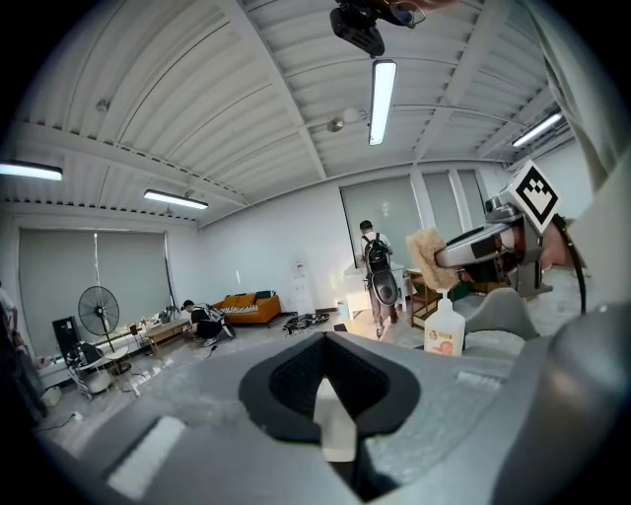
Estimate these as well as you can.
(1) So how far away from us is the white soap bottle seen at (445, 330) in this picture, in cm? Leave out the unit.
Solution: 28.0
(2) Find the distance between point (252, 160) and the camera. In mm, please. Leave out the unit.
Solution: 1967
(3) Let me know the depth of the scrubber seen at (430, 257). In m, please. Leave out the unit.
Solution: 0.179
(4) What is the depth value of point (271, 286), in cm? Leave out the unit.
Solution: 323.9
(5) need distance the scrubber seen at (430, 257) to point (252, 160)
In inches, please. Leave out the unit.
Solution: 102.7
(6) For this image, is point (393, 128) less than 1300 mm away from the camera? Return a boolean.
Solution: False
